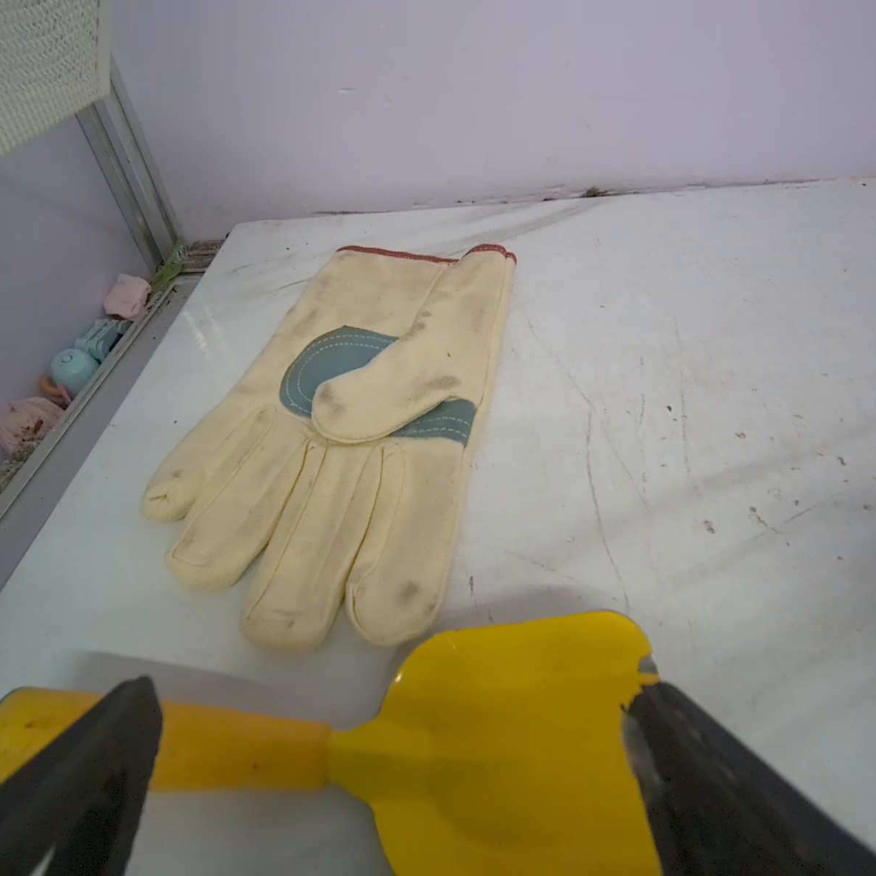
To aim at the yellow plastic trowel located at (471, 728), where should the TCP go, across and up or down? I need it in cm.

right 2.2, then down 5.8

How much farther forward along the gripper's axis is the cream fabric glove located at (348, 456) than the fingertips? I need it in cm. Number only.

13.2

How far in front of the tool tip does the yellow plastic trowel located at (471, 728) sit along the gripper's pointing direction, ignoring sideways offset? I need it in cm. Number only.

3.5

is the cream fabric glove located at (348, 456) more right than the gripper fingers

No.

